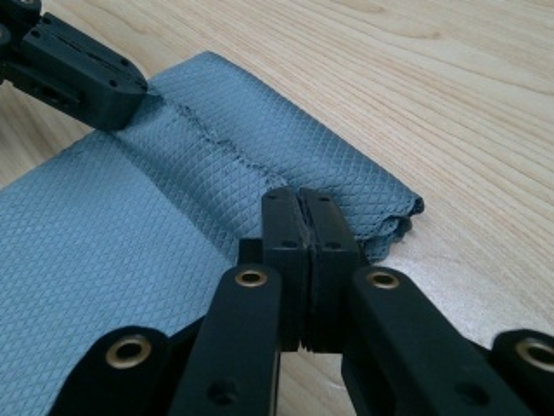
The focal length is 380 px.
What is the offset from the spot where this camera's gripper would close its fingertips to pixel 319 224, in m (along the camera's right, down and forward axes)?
(0.004, -0.003, -0.029)

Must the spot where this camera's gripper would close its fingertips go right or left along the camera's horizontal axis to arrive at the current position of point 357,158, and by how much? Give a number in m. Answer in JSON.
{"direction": "right", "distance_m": 0.019}

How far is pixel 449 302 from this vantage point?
0.116 meters

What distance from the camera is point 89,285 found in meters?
0.111

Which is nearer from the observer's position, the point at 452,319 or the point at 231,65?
the point at 452,319

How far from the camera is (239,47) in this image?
0.622 feet

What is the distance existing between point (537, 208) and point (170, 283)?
4.89 inches

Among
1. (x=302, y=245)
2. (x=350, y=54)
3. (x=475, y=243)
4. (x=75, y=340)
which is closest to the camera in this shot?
(x=302, y=245)

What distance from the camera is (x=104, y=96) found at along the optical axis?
0.131 m

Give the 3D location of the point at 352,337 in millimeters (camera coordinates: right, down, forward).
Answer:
(15, 25, 74)

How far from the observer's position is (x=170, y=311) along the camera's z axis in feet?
0.334

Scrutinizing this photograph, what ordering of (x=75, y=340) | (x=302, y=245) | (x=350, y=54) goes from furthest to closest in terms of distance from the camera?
(x=350, y=54) > (x=75, y=340) > (x=302, y=245)

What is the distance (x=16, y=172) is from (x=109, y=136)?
0.045 m

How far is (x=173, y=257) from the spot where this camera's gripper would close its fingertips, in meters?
0.037

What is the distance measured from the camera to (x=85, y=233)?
0.130 meters

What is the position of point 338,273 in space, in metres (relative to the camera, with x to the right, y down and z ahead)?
(0.012, 0.013, 0.075)

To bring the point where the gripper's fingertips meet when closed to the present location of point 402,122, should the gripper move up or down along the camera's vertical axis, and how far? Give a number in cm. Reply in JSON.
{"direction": "up", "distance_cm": 4.2}

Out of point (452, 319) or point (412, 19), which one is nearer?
point (452, 319)

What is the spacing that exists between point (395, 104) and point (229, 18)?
10.6cm

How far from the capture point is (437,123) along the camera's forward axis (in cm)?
15.4

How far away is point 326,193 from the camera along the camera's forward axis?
10.0 cm

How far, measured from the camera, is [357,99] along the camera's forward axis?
16.5cm

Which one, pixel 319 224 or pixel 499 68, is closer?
pixel 319 224

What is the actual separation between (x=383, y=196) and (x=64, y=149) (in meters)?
0.137

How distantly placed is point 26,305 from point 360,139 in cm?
13.6

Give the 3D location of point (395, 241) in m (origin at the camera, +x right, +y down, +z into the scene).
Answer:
(0.038, 0.011, 0.122)
